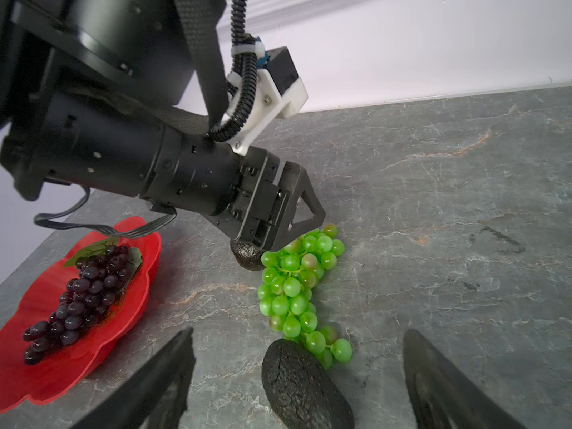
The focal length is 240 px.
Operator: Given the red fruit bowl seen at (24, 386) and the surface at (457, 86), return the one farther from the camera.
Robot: the surface at (457, 86)
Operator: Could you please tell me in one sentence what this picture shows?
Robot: A black robot arm reaches over a grey marbled surface holding green grapes, dark avocado-like fruits and a red bowl of dark grapes.
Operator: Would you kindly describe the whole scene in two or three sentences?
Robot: A black robot arm with a white attachment and a ribbed black cable extends from the upper left over a grey marbled surface, with a pale wall behind it. Beneath and in front of it are a bunch of green grapes and two dark, bumpy fruits that look like avocados, one of them partly hidden behind the arm. On the left is a red bowl with a scalloped edge holding a bunch of dark purple grapes, and blurry dark gripper fingers show at the bottom of the view.
